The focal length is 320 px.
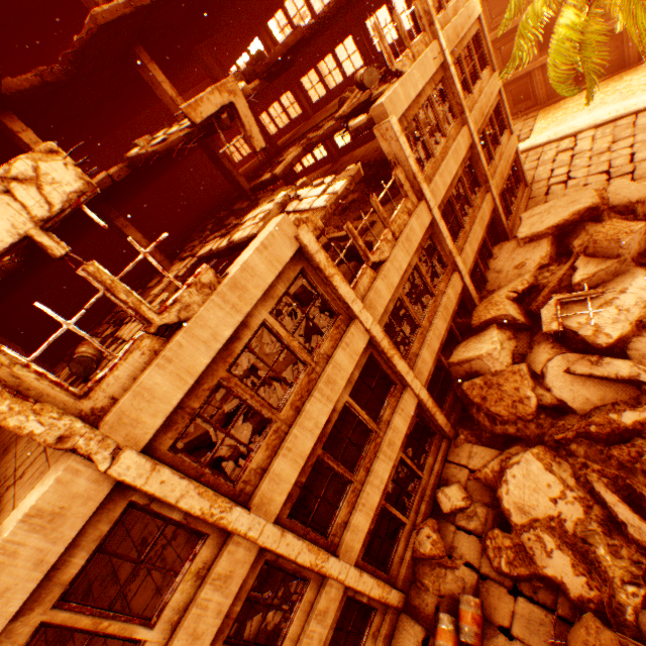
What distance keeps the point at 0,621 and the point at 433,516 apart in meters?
9.81

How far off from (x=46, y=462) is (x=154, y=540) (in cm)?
198

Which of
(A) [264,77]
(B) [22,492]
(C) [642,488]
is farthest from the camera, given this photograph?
(A) [264,77]

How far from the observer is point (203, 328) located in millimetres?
5320

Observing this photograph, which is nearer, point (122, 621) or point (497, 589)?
point (122, 621)

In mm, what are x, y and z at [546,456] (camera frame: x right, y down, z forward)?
(5743, 3435, 8297)

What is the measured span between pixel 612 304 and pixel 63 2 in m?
21.7

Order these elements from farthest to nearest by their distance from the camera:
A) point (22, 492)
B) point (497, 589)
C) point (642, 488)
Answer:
1. point (497, 589)
2. point (642, 488)
3. point (22, 492)

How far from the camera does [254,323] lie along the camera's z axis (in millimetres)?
6125

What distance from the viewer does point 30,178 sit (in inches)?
158

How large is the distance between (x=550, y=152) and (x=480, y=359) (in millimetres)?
17299

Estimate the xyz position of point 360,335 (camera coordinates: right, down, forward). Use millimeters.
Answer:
(940, 313, 8023)

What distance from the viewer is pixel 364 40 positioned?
16141mm

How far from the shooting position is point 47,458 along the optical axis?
4902 millimetres

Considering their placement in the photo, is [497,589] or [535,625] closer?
[535,625]

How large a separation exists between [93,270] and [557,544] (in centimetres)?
1089

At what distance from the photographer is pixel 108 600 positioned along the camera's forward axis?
646 centimetres

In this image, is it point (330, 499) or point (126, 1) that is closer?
point (330, 499)

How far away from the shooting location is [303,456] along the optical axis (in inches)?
264

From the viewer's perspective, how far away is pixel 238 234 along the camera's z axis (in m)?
8.66

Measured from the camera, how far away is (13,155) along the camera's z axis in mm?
11328

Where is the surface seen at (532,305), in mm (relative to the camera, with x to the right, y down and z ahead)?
(7300, -616, 11258)

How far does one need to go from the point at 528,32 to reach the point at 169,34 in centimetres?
1427
